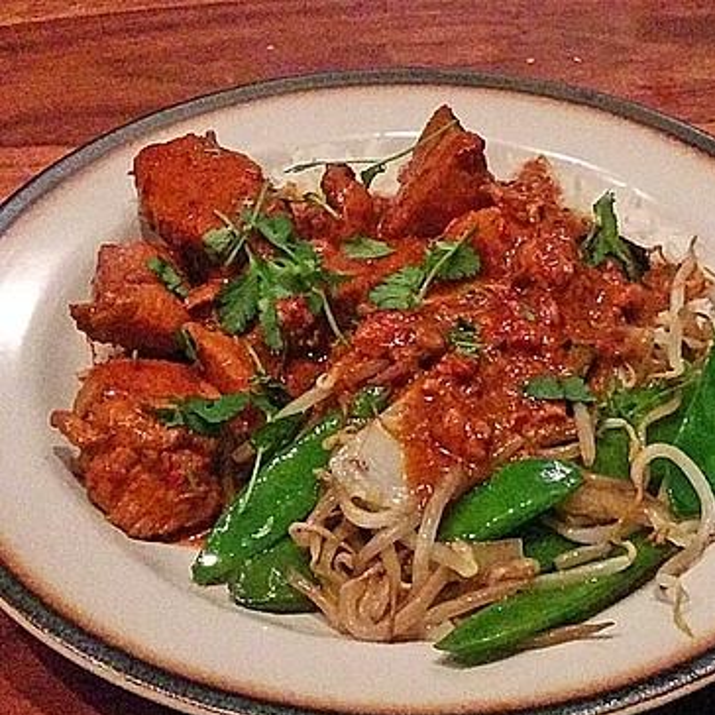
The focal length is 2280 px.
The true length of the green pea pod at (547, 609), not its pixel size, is 6.8 centimetres.
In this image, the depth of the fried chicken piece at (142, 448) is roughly 66.0 centimetres.
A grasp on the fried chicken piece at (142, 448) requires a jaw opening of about 5.3 centimetres.
